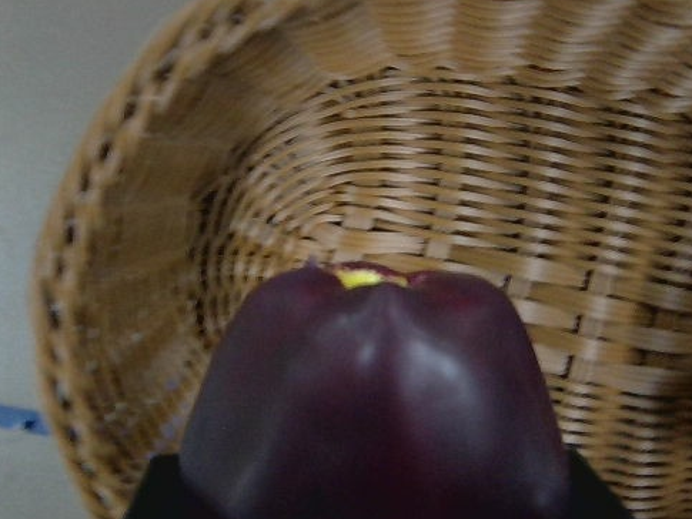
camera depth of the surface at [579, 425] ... 27.7 cm
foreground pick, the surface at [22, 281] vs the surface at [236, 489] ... the surface at [236, 489]
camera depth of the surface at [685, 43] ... 21.8 cm
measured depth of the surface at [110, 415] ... 21.3 cm
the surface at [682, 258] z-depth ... 26.8 cm
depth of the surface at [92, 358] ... 20.7 cm
